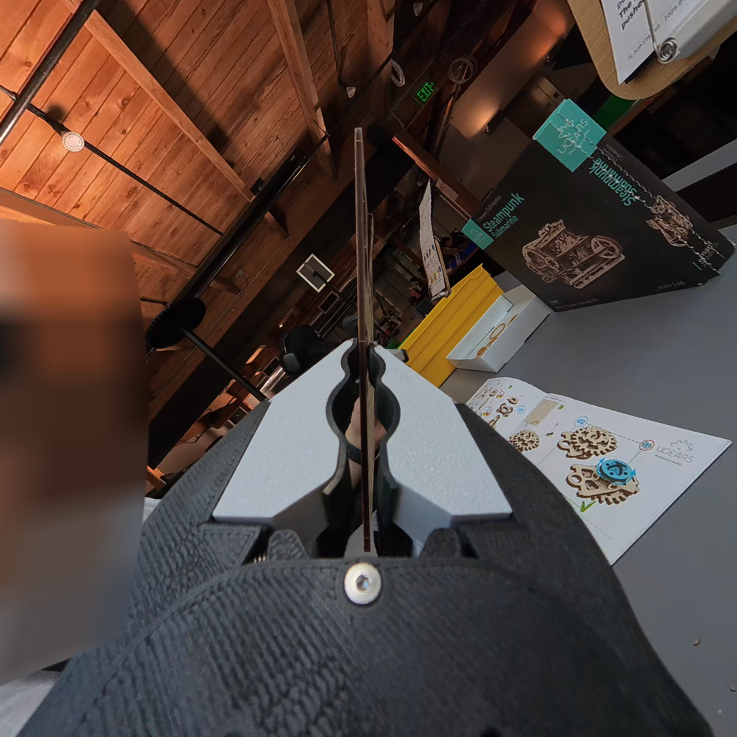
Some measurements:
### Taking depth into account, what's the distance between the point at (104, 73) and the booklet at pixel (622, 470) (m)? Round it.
3.39 meters

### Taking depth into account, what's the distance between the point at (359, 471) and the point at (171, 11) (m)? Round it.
3.38 meters

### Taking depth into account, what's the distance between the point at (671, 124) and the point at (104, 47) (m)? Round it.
3.24 meters

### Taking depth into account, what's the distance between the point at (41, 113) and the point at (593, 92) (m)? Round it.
3.90 meters

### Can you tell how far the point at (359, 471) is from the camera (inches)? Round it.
17 inches

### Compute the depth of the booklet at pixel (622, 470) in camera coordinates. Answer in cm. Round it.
18 centimeters

